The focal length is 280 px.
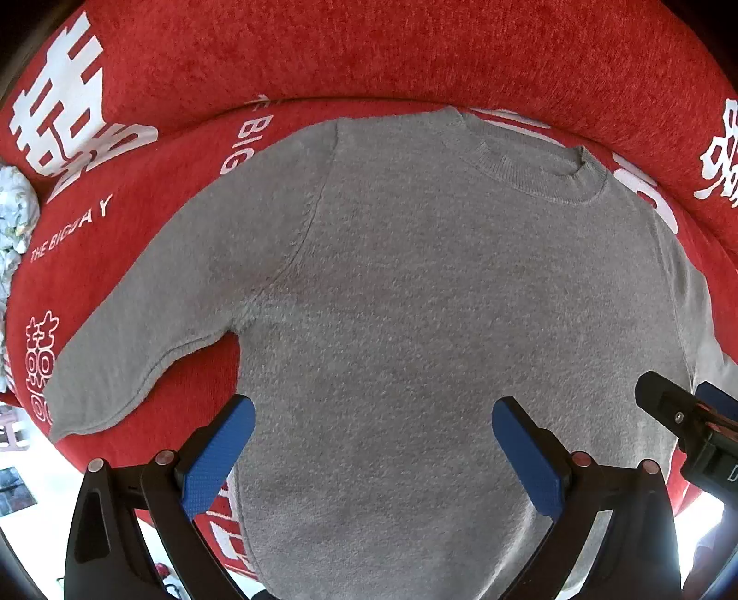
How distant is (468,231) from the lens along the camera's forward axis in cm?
16.9

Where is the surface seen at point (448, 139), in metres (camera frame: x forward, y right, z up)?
(0.190, 0.062, 0.136)

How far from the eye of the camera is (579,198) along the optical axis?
173 mm

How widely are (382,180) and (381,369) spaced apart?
123 millimetres

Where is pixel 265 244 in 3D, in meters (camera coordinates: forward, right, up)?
(0.173, -0.068, 0.043)

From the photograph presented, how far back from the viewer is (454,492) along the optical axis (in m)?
0.131

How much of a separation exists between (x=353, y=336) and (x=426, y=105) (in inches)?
8.42

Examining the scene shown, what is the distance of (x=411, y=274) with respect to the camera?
0.161 m

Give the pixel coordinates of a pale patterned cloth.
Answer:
[14,217]

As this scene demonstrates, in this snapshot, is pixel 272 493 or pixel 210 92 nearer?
pixel 272 493

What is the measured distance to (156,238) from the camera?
7.03 inches

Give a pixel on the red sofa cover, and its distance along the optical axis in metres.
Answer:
(139, 231), 0.185 metres

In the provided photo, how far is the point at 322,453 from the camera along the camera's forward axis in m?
0.141

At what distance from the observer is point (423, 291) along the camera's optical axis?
158 millimetres

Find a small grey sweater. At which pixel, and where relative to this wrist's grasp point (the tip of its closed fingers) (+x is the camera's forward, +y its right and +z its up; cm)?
[415, 300], offset (2.6, 2.6, 4.0)

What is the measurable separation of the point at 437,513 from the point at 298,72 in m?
0.354

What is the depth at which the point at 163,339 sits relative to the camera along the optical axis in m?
0.160

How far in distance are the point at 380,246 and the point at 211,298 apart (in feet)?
0.372
